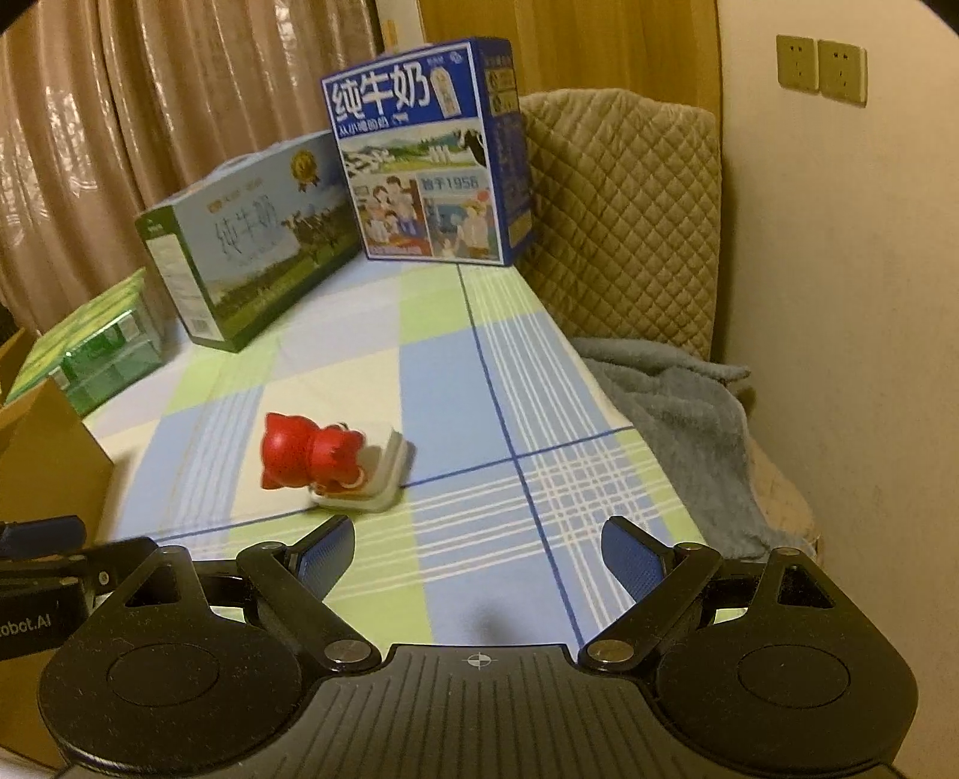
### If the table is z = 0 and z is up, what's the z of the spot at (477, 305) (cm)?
About 0.0 cm

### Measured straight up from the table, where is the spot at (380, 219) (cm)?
About 6.6 cm

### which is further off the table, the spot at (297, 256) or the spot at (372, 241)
The spot at (297, 256)

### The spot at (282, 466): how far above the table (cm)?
About 5.5 cm

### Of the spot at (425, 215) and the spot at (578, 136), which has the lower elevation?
The spot at (425, 215)

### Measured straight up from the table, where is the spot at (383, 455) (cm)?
About 2.7 cm

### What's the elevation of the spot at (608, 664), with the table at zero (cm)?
About 17.5 cm

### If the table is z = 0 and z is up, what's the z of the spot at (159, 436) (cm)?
About 0.0 cm

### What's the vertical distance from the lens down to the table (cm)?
About 23.9 cm

